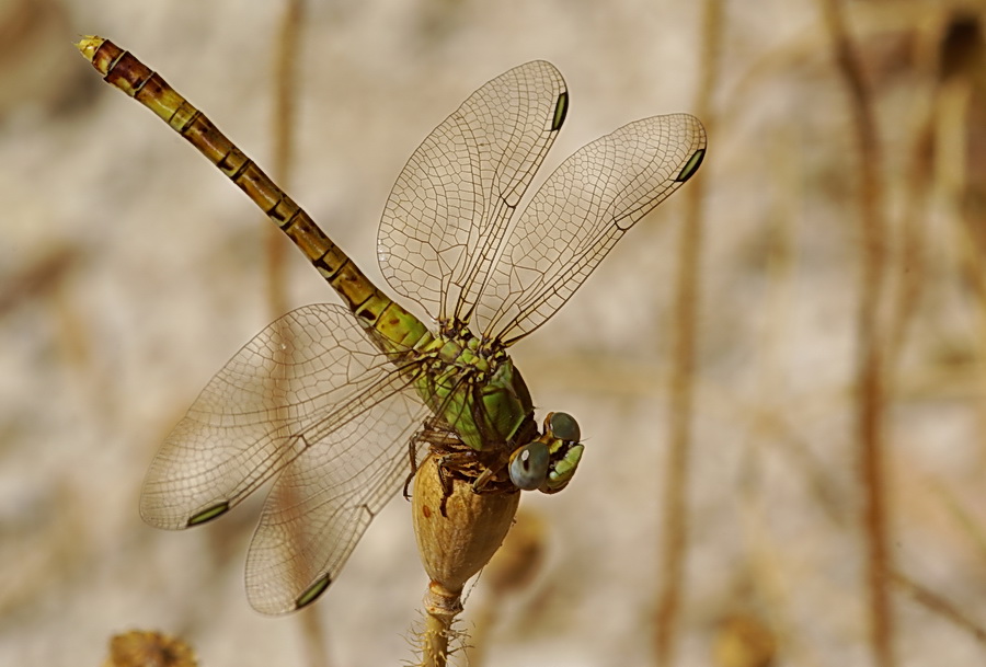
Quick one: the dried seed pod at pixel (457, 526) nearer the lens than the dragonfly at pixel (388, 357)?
yes

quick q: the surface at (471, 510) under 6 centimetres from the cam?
no

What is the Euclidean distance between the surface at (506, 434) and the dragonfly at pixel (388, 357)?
Just about 1.8 centimetres.

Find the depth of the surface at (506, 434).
Its depth is about 12.4 centimetres.

